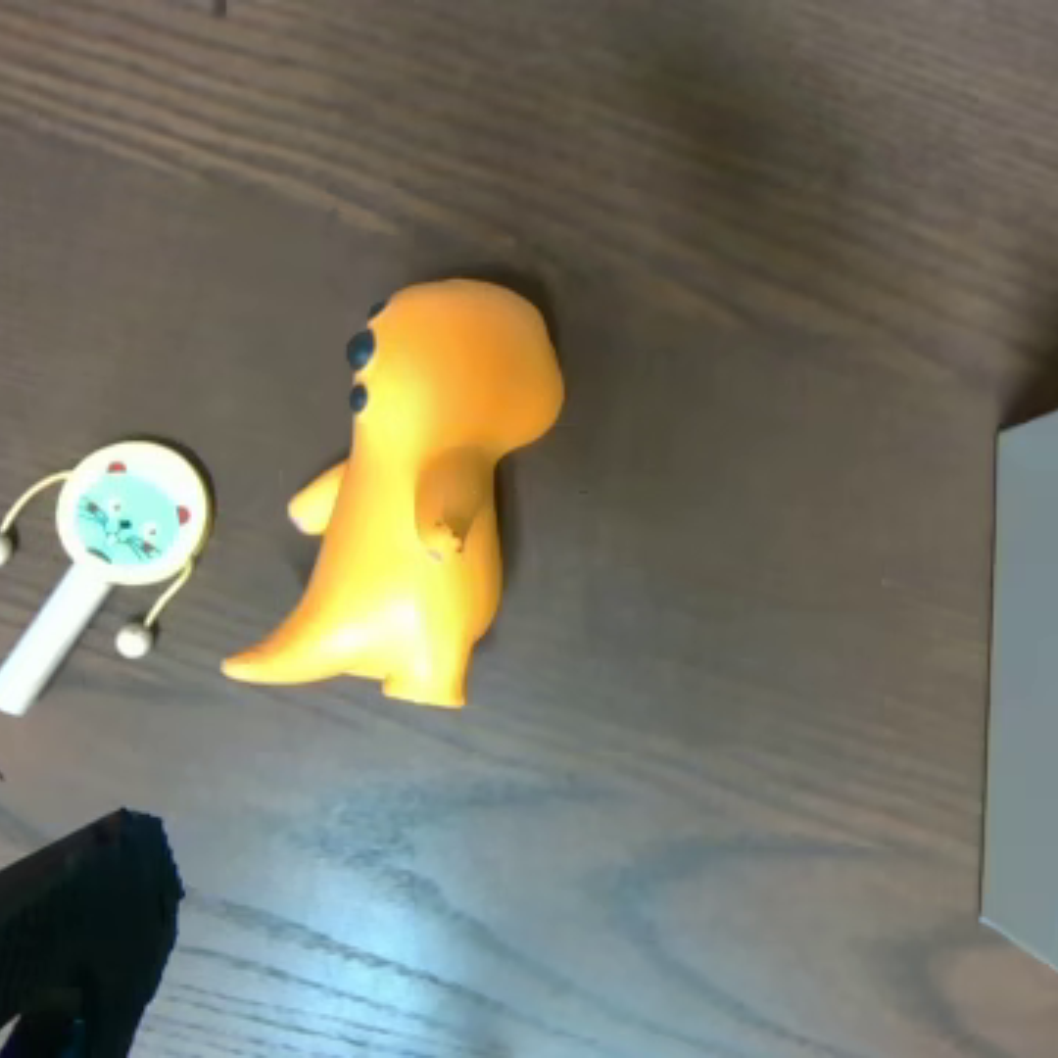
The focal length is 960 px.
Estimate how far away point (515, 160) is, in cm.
36.3
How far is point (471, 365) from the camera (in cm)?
29.6
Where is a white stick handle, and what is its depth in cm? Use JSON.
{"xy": [77, 598], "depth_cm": 32.7}
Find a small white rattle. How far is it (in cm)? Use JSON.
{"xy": [136, 495], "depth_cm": 33.3}
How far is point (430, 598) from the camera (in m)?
0.286
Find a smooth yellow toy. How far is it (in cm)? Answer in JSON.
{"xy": [456, 398], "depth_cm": 29.4}
